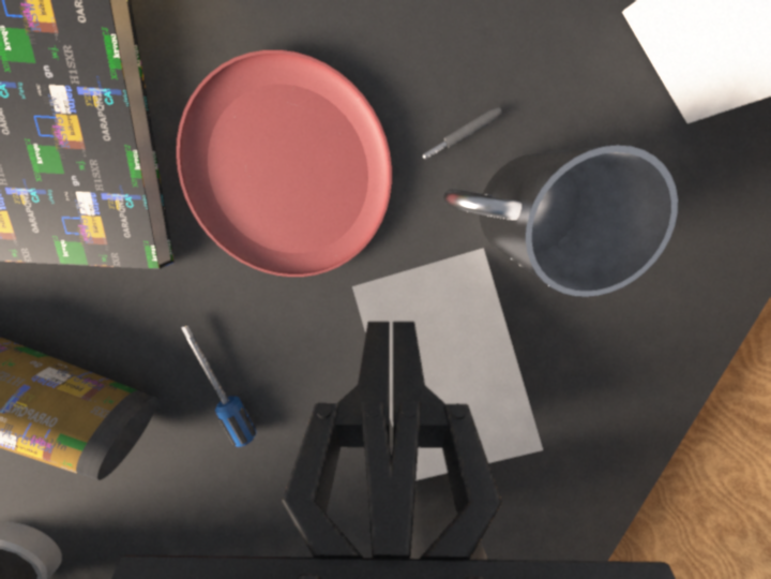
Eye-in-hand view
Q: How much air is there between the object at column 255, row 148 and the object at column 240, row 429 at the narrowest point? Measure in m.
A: 0.072 meters
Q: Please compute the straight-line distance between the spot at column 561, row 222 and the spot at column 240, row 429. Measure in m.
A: 0.314 meters
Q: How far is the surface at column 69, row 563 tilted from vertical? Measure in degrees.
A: 90 degrees
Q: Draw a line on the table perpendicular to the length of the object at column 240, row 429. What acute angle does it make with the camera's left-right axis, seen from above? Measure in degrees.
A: 14 degrees
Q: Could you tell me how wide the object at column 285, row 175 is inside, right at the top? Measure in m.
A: 0.142 meters
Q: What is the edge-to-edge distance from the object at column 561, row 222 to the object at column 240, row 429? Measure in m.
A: 0.220 meters
